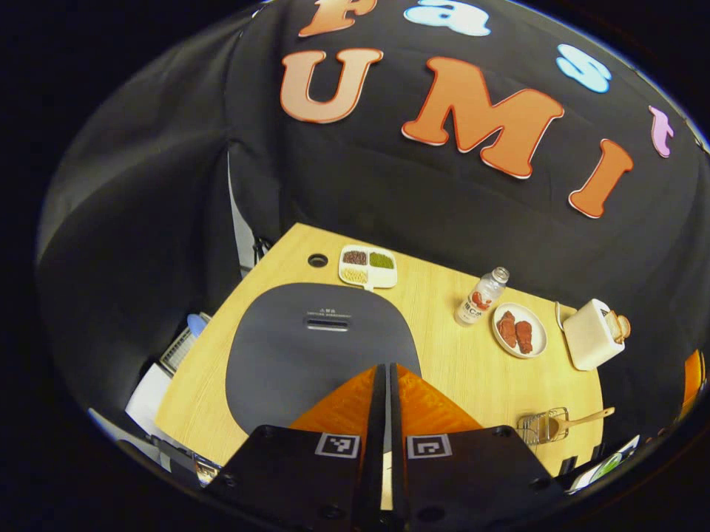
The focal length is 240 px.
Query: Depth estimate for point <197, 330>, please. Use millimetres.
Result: 845 millimetres
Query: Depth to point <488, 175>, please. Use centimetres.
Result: 50.7 centimetres
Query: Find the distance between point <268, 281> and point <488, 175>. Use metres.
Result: 0.657 metres
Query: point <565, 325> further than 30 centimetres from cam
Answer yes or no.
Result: Yes
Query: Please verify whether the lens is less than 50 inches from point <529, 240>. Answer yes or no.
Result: Yes
